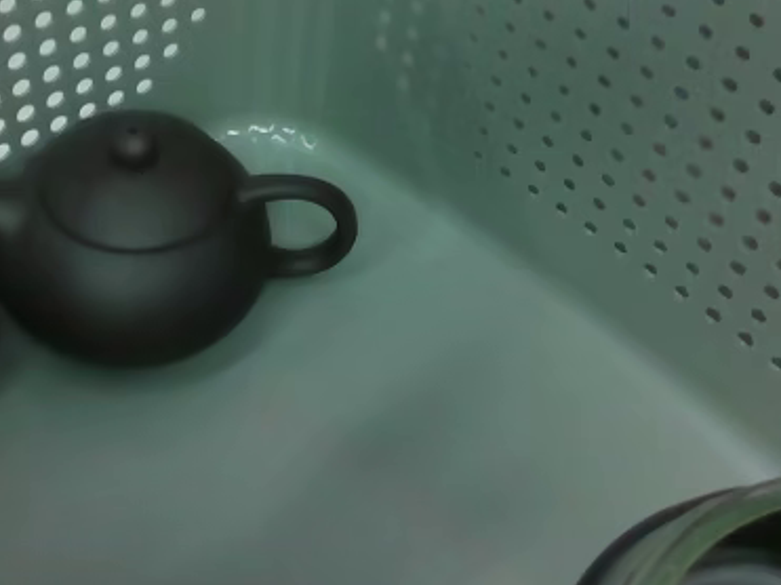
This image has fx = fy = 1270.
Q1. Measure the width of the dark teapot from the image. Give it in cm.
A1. 8.5 cm

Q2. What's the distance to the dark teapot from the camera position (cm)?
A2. 34.2 cm

